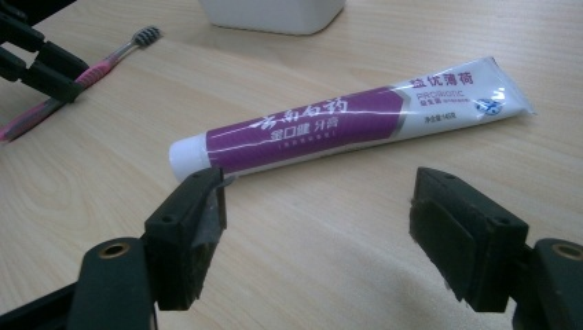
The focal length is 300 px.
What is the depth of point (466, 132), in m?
0.167
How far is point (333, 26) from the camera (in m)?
0.265
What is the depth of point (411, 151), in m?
0.169
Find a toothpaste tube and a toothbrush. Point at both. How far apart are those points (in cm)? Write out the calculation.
Toothpaste tube: pixel (464, 96), depth ~ 16.5 cm
Toothbrush: pixel (149, 35), depth ~ 32.7 cm
Offset across the image ~ 27.3 cm
Depth offset = 32.7 - 16.5 = 16.2 cm
Straight-line distance = sqrt(offset across the image**2 + depth offset**2) = sqrt(27.3**2 + 16.2**2) = 31.7 cm
